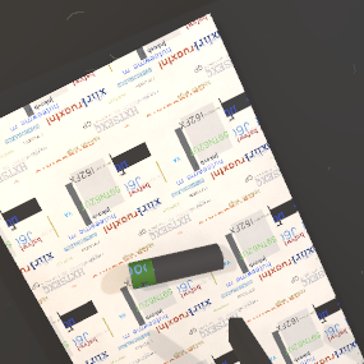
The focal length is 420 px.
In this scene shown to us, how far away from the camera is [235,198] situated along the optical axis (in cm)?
23.6

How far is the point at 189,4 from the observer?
0.226 metres

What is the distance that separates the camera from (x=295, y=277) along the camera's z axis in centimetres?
25.0

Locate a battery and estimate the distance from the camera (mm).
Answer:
(175, 266), 221 mm

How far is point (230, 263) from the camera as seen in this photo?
0.791 ft

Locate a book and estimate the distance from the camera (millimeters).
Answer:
[151,194], 227 millimeters

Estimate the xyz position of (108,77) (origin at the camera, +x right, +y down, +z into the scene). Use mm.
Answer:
(-39, -55, 213)

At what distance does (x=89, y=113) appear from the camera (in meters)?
0.214

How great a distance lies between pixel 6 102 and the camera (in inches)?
8.49

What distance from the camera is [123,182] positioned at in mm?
223

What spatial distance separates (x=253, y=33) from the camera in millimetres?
235
